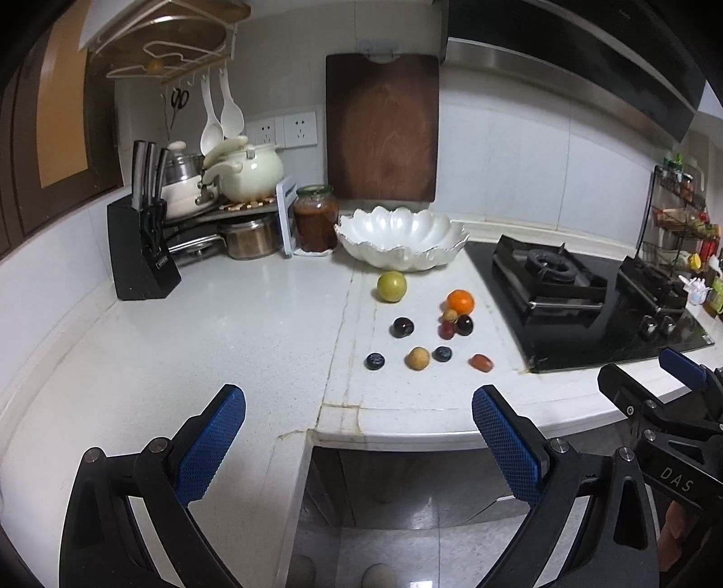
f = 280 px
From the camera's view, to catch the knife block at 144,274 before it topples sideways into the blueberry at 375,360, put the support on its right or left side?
Right
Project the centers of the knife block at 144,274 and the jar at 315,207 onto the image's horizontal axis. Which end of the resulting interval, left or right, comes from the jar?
Right
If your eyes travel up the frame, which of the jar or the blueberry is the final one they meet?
The jar
